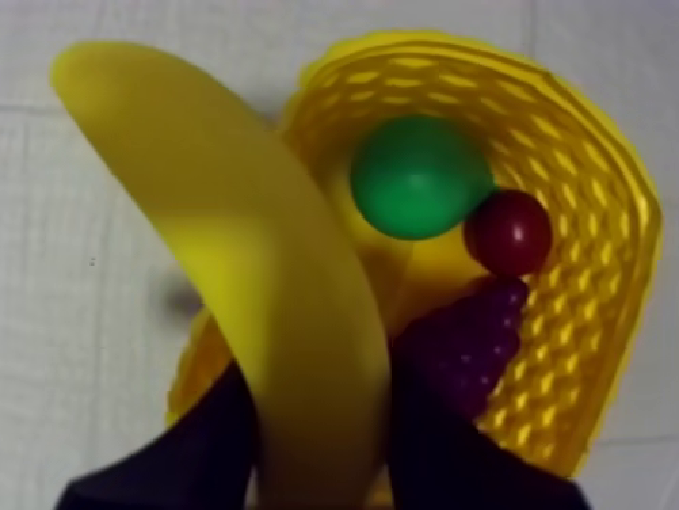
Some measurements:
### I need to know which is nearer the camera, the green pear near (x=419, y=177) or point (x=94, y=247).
The green pear near (x=419, y=177).

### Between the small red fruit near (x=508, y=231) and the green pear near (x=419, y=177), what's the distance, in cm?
5.9 cm.

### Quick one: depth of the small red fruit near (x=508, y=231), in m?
0.260 m.

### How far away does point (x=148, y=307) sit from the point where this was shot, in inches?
11.0 in.

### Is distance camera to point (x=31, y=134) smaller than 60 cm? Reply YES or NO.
YES.

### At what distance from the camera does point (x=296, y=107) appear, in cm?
18.3 cm.

